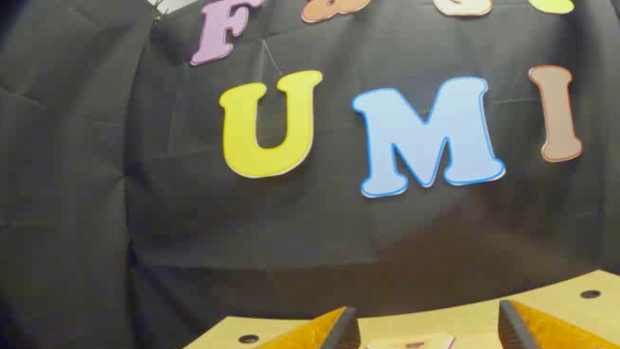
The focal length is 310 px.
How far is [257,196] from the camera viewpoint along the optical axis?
36.24 inches

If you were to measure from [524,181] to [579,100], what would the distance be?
38.7 cm

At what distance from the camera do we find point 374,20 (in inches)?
37.39

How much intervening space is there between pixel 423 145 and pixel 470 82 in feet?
0.87

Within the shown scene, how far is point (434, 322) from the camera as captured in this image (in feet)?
2.01

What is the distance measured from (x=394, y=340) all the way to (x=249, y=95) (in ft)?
3.10

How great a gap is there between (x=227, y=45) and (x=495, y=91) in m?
1.07

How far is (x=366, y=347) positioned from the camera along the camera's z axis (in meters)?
0.57

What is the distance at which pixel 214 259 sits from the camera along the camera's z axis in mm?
935

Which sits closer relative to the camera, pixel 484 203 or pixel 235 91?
pixel 484 203

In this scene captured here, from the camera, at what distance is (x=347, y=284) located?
2.618ft

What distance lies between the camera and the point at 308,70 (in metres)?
0.99

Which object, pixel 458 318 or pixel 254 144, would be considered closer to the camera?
pixel 458 318

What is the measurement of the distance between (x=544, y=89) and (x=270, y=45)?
0.99 meters

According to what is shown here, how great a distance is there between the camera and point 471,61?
0.79 m

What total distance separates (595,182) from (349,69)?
89.5cm

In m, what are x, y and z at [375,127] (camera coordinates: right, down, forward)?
(0.183, -0.154, 0.840)

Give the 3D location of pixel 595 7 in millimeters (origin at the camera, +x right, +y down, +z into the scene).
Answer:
(961, -754, 570)

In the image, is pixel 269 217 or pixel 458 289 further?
pixel 269 217

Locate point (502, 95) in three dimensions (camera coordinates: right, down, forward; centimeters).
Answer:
(54.5, -27.2, 72.6)

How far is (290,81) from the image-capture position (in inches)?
39.19
